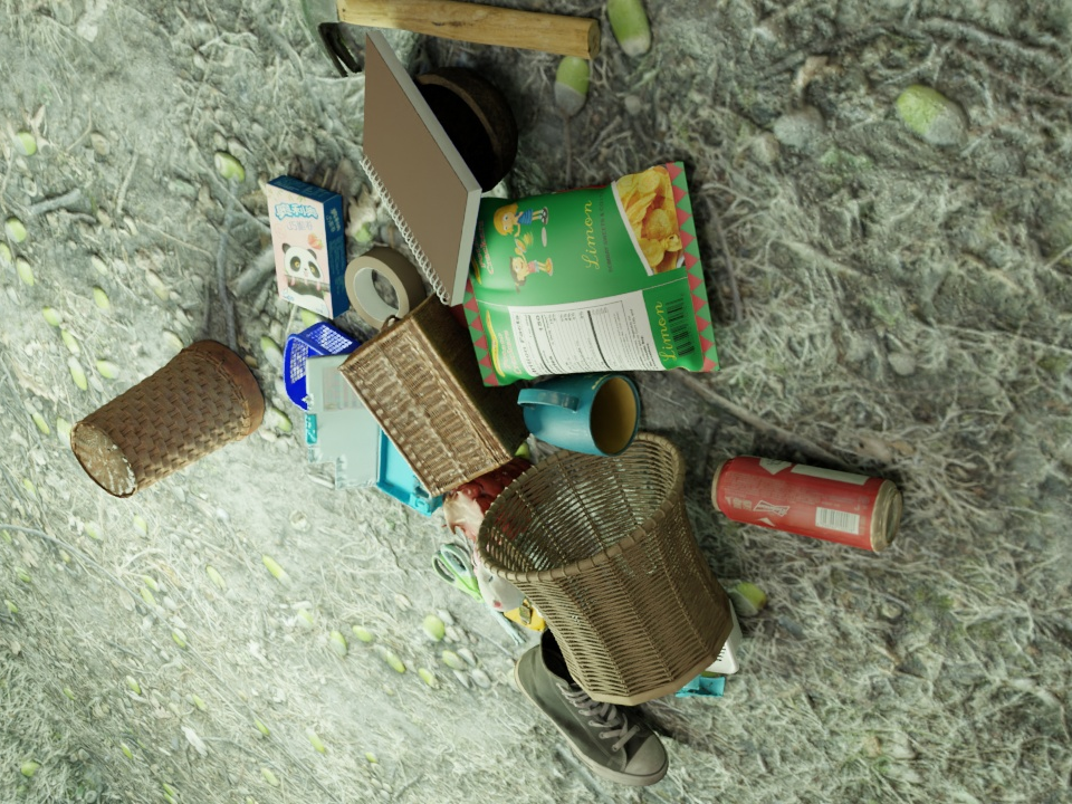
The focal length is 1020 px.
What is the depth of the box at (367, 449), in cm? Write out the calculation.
Opposite edges: (319, 356), (425, 515)
True span ≈ 23.6 cm
Apparent span = √((425 - 319)² + (515 - 356)²) = 191 px
Depth = focal length × true span / apparent span = 1020 × 23.6 / 191 = 126.0 cm
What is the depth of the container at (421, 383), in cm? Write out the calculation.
Opposite edges: (386, 323), (494, 470)
True span ≈ 19.8 cm
Apparent span = √((494 - 386)² + (470 - 323)²) = 182 px
Depth = focal length × true span / apparent span = 1020 × 19.8 / 182 = 111.0 cm
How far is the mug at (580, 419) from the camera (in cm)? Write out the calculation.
Opposite edges: (518, 403), (641, 403)
True span ≈ 12.7 cm
Apparent span = 641 - 518 = 123 px
Depth = focal length × true span / apparent span = 1020 × 12.7 / 123 = 105.3 cm
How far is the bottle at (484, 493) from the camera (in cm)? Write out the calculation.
Opposite edges: (522, 457), (466, 539)
True span ≈ 11.4 cm
Apparent span = √((522 - 466)² + (539 - 457)²) = 99 px
Depth = focal length × true span / apparent span = 1020 × 11.4 / 99 = 117.5 cm
